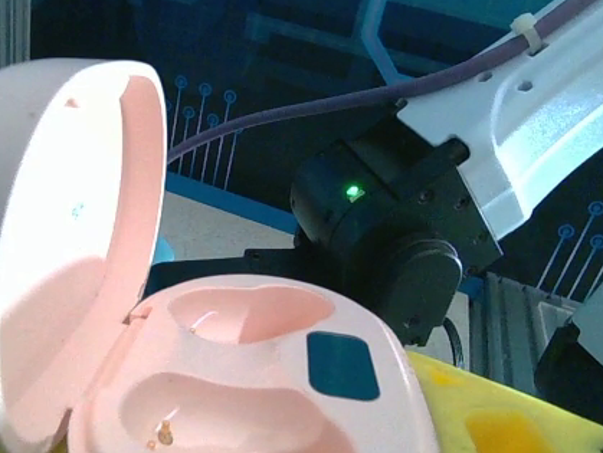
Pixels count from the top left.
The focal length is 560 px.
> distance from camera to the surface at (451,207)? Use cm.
approx. 22.3 centimetres
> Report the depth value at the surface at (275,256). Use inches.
approx. 10.7 inches
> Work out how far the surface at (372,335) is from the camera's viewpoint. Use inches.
approx. 3.3 inches
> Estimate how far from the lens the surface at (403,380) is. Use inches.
approx. 3.0 inches
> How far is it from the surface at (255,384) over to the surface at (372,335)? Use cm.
approx. 2.2 centimetres
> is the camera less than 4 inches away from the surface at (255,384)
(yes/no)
yes
